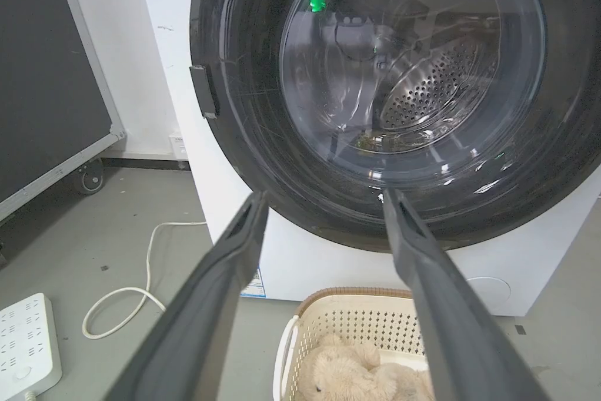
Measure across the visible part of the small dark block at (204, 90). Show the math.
Actual span ≈ 6.2 cm
Opposite edges: (197, 65), (213, 118)
Apparent span = √((213 - 197)² + (118 - 65)²) = 55 px
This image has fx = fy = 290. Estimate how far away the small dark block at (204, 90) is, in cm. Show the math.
Depth = focal length · actual span / apparent span = 290 · 6.2 / 55 = 32.7 cm
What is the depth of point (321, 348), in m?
0.46
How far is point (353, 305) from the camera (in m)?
0.49
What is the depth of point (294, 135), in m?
0.40
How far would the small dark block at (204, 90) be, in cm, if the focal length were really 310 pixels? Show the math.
Depth = focal length · actual span / apparent span = 310 · 6.2 / 55 = 34.9 cm
